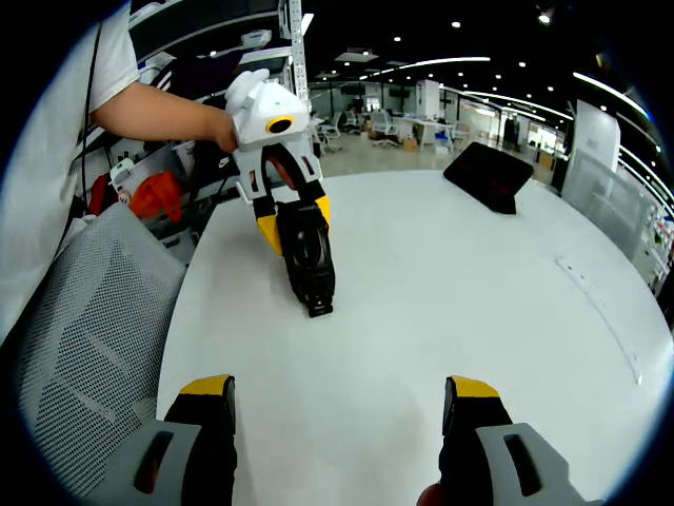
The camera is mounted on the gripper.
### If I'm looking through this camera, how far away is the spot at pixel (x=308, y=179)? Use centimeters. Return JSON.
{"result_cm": 24.4}

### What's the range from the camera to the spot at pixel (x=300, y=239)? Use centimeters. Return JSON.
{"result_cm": 20.3}

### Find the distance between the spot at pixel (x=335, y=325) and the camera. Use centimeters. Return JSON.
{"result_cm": 20.7}

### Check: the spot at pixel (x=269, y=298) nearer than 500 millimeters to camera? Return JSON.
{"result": true}

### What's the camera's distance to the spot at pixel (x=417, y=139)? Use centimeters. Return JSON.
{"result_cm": 371.3}

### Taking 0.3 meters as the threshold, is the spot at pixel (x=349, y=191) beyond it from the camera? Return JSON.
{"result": true}

